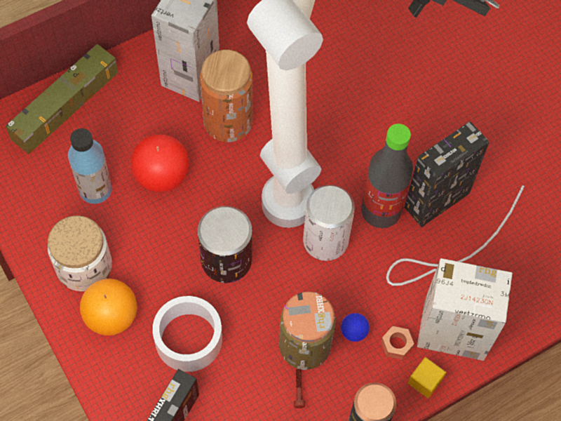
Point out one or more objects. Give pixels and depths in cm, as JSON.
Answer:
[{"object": "nut", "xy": [398, 334], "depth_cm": 161.6}]

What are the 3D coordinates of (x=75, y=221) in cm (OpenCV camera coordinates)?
(-28.2, 1.5, 158.8)

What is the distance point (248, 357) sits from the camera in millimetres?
1610

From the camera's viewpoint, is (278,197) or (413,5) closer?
(413,5)

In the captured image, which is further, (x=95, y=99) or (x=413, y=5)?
(x=95, y=99)

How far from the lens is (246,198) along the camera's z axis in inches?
67.51

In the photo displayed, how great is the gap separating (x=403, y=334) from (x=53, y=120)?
24.00 inches

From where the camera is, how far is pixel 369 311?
5.387 feet

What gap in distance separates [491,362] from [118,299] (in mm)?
526

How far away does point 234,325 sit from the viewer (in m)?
1.629

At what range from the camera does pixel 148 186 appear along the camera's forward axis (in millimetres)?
1677

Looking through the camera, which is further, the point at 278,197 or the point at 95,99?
the point at 95,99

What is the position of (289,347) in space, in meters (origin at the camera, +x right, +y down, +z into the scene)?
(0.012, 0.183, 1.539)

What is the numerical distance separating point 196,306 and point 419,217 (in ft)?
1.153

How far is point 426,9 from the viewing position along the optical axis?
1.866 metres

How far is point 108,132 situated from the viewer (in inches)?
69.19

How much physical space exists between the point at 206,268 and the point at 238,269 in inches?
1.92

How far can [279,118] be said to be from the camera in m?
1.429
